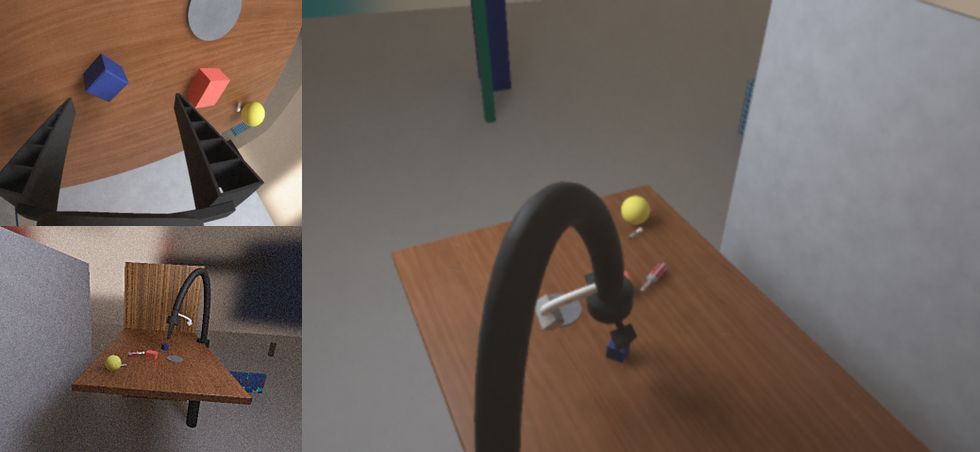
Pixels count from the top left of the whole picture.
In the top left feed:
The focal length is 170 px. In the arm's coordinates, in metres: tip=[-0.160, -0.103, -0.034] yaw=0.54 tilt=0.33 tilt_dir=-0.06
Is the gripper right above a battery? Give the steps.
Battery: at (238, 105)
Where the gripper would land: (113, 75)
Offset right in the image ≈ 0.284 m
Offset up in the image ≈ -0.189 m
Image right, in the arm's axes = (cos(yaw), sin(yaw)) = (cos(0.54), sin(0.54)) = (0.858, 0.514)
Image up, in the arm's axes = (-sin(yaw), cos(yaw)) = (-0.514, 0.858)
Move = offset right · image right + offset up · image up = 0.284 · (0.858, 0.514) + (-0.189) · (-0.514, 0.858) = (0.341, -0.016) m
Target = tip + move = (-0.160, -0.103) + (0.341, -0.016) = (0.181, -0.119) m
Length of the move = √(0.341² + (-0.016)²) = 0.341 m
Lined up (within 0.02 m)? 0.341 ≥ 0.02, so no
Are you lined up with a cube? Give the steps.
Cube: at (105, 78)
Where the gripper would land: (113, 75)
Offset right in the image ≈ -0.008 m
Offset up in the image ≈ -0.001 m
Image right, in the arm's axes = (cos(yaw), sin(yaw)) = (cos(0.54), sin(0.54)) = (0.858, 0.514)
Image up, in the arm's axes = (-sin(yaw), cos(yaw)) = (-0.514, 0.858)
Move = offset right · image right + offset up · image up = -0.008 · (0.858, 0.514) + (-0.001) · (-0.514, 0.858) = (-0.006, -0.005) m
Target = tip + move = (-0.160, -0.103) + (-0.006, -0.005) = (-0.166, -0.108) m
Length of the move = √((-0.006)² + (-0.005)²) = 0.008 m
Lined up (within 0.02 m)? 0.008 < 0.02, so yes
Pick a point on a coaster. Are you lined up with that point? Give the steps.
Coaster: at (214, 7)
Where the gripper would land: (113, 75)
Offset right in the image ≈ 0.128 m
Offset up in the image ≈ 0.048 m
Image right, in the arm's axes = (cos(yaw), sin(yaw)) = (cos(0.54), sin(0.54)) = (0.858, 0.514)
Image up, in the arm's axes = (-sin(yaw), cos(yaw)) = (-0.514, 0.858)
Move = offset right · image right + offset up · image up = 0.128 · (0.858, 0.514) + 0.048 · (-0.514, 0.858) = (0.085, 0.107) m
Target = tip + move = (-0.160, -0.103) + (0.085, 0.107) = (-0.075, 0.004) m
Length of the move = √(0.085² + 0.107²) = 0.137 m
Lined up (within 0.02 m)? 0.137 ≥ 0.02, so no
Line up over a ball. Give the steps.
Ball: at (253, 114)
Where the gripper would land: (113, 75)
Offset right in the image ≈ 0.315 m
Offset up in the image ≈ -0.198 m
Image right, in the arm's axes = (cos(yaw), sin(yaw)) = (cos(0.54), sin(0.54)) = (0.858, 0.514)
Image up, in the arm's axes = (-sin(yaw), cos(yaw)) = (-0.514, 0.858)
Move = offset right · image right + offset up · image up = 0.315 · (0.858, 0.514) + (-0.198) · (-0.514, 0.858) = (0.372, -0.008) m
Target = tip + move = (-0.160, -0.103) + (0.372, -0.008) = (0.212, -0.111) m
Length of the move = √(0.372² + (-0.008)²) = 0.372 m
Lined up before the move (within 0.02 m)? 0.372 ≥ 0.02, so no
